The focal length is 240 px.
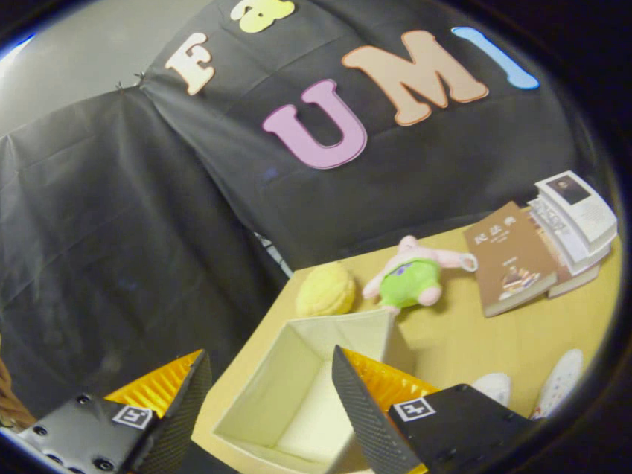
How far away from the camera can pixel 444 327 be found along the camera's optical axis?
0.405 m

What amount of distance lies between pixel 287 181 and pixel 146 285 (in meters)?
0.666

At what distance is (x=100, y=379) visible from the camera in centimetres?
35.0

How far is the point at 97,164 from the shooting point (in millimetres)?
580

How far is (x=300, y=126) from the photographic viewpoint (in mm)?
794

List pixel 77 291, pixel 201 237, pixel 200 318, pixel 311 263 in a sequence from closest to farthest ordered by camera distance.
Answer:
pixel 77 291 < pixel 200 318 < pixel 201 237 < pixel 311 263

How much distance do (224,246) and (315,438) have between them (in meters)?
0.826

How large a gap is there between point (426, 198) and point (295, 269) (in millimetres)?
697

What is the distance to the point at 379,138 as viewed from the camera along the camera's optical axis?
0.727 metres

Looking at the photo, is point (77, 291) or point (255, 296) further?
point (255, 296)

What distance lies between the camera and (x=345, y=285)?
583 mm

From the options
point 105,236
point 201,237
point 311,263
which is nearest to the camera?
point 105,236

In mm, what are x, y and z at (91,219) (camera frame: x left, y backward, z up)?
(698, -530, 90)

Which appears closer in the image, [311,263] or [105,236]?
[105,236]

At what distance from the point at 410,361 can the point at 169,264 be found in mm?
763

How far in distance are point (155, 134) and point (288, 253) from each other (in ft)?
2.896

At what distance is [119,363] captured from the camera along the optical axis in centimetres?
42.7

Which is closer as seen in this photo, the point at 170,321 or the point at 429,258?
the point at 429,258

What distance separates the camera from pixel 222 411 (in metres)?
0.444

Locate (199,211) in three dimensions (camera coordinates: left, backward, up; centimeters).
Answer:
(45.3, -88.6, 12.4)

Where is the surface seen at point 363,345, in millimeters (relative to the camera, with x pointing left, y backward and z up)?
(-87, -368, -204)

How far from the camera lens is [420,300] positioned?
428 mm

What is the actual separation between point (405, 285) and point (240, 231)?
30.32 inches
